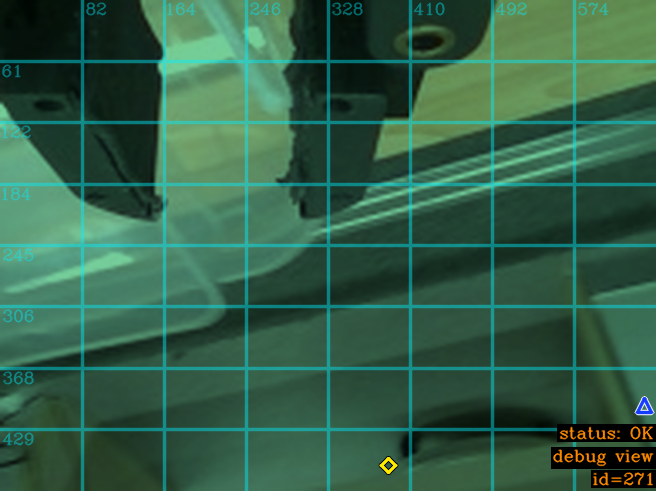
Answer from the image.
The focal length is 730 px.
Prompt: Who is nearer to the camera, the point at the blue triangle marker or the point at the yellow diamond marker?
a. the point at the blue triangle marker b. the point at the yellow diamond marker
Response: a

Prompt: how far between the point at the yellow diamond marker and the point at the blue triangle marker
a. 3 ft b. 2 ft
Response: a

